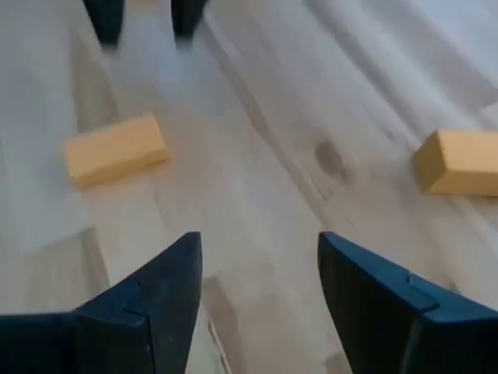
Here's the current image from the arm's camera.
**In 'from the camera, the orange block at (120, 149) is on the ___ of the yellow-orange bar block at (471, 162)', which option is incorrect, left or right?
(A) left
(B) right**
(B) right

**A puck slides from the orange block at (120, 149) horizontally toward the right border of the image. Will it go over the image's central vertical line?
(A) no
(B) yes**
(B) yes

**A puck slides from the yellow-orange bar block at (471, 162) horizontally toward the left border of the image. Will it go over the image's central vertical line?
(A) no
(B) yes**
(B) yes

